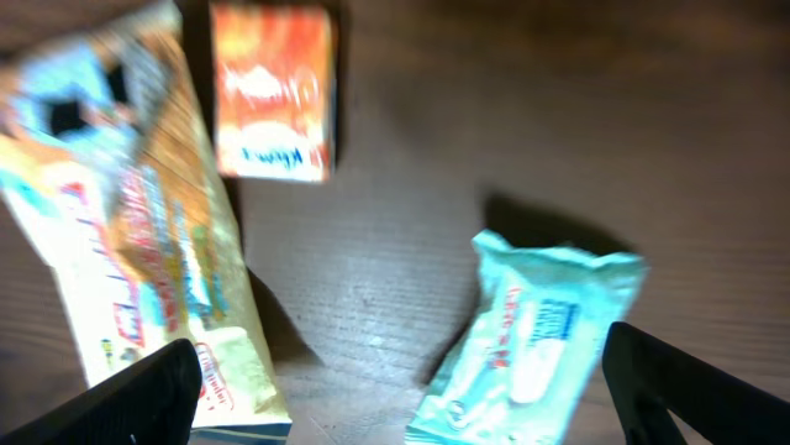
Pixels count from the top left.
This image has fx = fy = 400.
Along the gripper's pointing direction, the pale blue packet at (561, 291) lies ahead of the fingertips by 8 centimeters.
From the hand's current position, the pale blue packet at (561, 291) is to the right.
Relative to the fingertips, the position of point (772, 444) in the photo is lower.
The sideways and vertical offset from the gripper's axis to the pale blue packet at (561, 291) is 7 centimeters to the right and 3 centimeters down.
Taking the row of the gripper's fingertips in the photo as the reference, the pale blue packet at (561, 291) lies above it.
